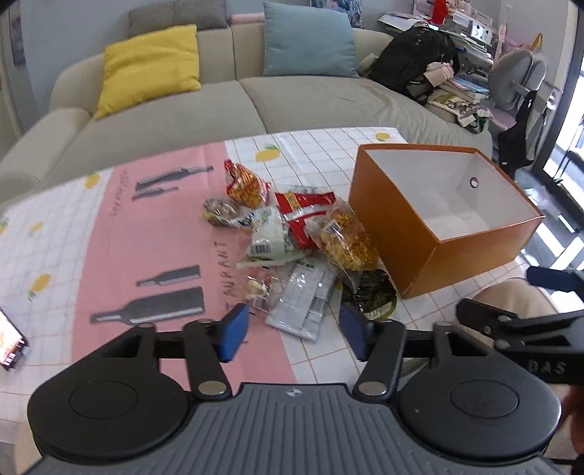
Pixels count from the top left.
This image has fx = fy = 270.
The point at column 261, row 63 has a depth from the camera of 109.0 cm.
For the point at column 325, row 288 versus the point at column 120, row 98, closer to the camera is the point at column 325, row 288.
Comparing the point at column 111, row 400 with the point at column 364, row 249, the nearer to the camera is the point at column 111, row 400.
Comparing the point at column 318, row 68 with the point at column 433, row 287, the object at greater depth is the point at column 318, row 68.
